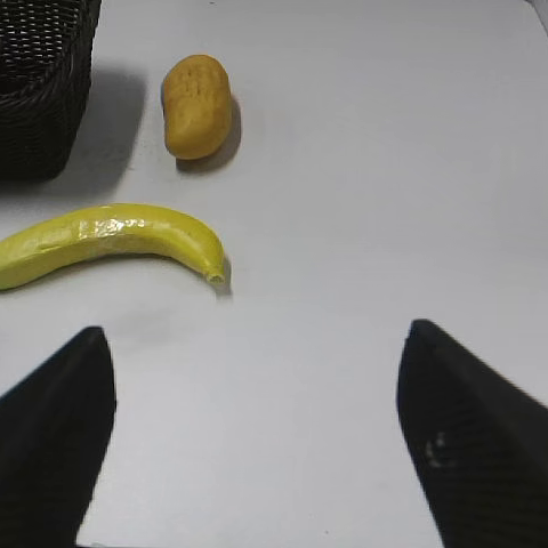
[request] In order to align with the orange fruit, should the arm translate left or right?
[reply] left
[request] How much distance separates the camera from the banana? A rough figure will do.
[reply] around 419 mm
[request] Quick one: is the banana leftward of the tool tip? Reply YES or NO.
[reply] YES
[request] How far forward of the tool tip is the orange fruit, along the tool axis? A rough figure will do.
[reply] around 396 mm
